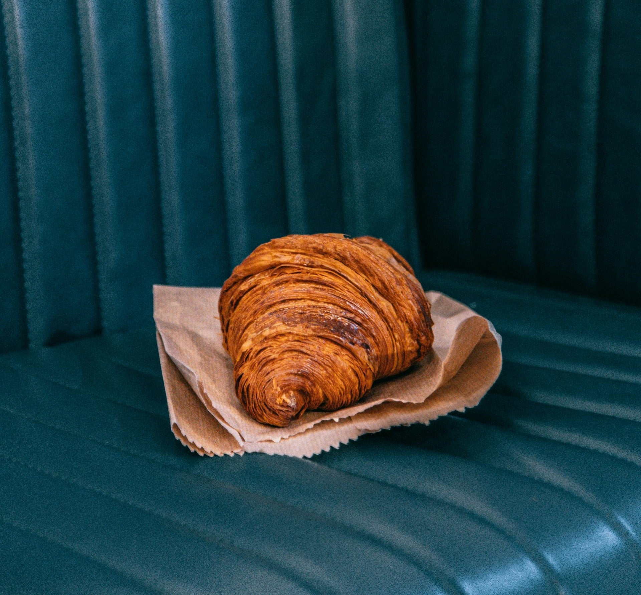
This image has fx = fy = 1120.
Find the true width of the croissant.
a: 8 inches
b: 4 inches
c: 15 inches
b
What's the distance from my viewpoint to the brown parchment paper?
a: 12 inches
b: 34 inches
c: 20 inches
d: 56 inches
c
